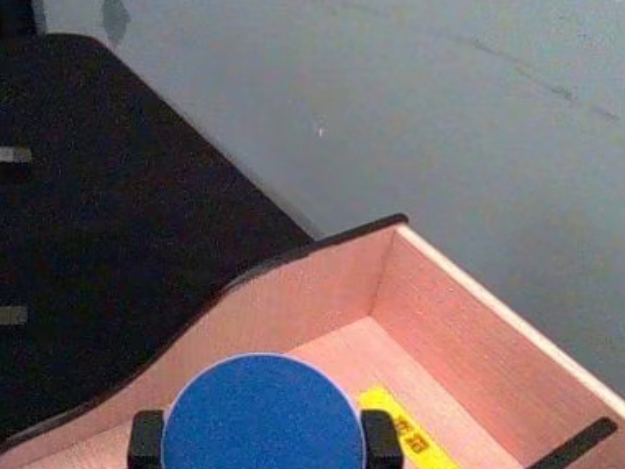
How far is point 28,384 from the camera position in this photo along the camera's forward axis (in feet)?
1.125

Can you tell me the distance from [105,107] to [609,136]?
1.463 feet

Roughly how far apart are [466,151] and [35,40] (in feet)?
1.772

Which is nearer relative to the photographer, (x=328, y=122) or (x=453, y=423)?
(x=453, y=423)

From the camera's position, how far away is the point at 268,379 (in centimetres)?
16.0

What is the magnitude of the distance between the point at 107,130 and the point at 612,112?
414mm

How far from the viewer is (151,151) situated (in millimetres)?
546

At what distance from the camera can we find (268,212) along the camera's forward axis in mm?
509

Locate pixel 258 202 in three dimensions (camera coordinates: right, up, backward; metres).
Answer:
(-0.044, 0.026, -0.516)

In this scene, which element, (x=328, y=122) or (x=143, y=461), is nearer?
(x=143, y=461)

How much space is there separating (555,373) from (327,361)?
92 millimetres

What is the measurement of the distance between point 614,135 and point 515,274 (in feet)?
0.311

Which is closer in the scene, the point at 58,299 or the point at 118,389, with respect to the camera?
the point at 118,389

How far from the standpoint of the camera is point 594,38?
289mm

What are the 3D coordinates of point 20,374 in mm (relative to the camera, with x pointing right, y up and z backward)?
(-164, -79, -346)

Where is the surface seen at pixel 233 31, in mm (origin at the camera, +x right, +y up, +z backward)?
(-62, 159, -501)

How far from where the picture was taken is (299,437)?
155 millimetres

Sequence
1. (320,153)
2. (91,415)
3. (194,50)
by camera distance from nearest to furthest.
1. (91,415)
2. (320,153)
3. (194,50)

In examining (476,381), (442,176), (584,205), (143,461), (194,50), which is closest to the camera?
(143,461)

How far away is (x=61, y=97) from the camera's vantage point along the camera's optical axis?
59.7cm

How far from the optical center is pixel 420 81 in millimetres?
371

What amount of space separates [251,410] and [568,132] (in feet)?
0.731

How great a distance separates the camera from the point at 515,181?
0.343 m
